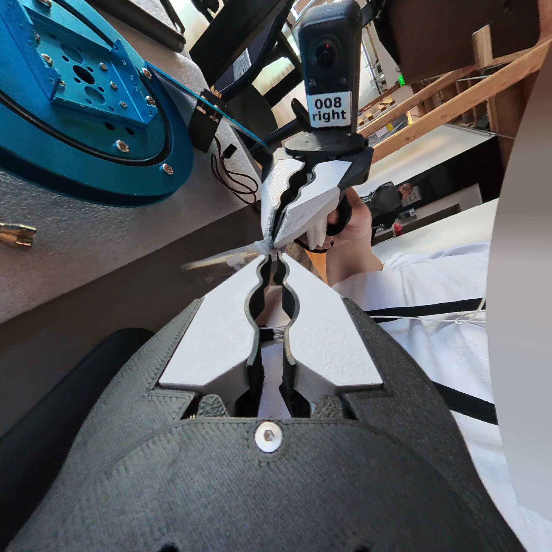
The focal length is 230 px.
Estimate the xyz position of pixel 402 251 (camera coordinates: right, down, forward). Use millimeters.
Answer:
(1818, -359, 3340)

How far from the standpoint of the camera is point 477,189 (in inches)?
194.63

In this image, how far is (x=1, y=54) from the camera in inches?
3.34

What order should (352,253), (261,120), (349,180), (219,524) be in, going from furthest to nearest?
(261,120) → (352,253) → (349,180) → (219,524)

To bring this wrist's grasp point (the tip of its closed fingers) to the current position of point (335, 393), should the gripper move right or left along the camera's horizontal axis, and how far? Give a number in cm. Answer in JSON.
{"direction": "right", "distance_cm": 1.7}

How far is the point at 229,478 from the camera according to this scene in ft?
0.146

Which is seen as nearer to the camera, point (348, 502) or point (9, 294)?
point (348, 502)

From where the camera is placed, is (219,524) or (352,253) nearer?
(219,524)

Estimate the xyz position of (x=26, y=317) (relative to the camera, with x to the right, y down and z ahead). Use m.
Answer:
(-0.099, 0.016, 0.092)

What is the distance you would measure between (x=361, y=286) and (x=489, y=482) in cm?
19.4

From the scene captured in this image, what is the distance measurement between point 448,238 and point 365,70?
163.79 inches

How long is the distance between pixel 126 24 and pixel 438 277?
1.251 ft

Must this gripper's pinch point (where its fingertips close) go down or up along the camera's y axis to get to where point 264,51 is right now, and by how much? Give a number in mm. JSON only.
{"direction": "up", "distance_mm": 689}

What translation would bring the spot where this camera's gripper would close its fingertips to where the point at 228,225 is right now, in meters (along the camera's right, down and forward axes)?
(-0.044, -0.034, 0.069)

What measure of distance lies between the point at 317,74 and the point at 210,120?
0.096 meters

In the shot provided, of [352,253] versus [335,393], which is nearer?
[335,393]

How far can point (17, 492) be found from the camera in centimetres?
6.6

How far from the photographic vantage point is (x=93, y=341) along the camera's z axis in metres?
0.107

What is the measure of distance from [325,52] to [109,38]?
0.468ft

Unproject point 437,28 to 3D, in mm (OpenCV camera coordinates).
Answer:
(494, -757, 707)

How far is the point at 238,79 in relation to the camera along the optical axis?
77.9 cm

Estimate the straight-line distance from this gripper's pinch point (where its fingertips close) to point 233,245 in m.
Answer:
0.078

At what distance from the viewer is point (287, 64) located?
338.9 centimetres

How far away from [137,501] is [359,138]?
0.254 meters

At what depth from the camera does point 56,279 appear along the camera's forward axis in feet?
0.334

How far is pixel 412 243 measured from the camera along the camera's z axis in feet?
11.051

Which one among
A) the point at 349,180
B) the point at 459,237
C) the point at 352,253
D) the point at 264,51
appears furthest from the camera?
the point at 459,237
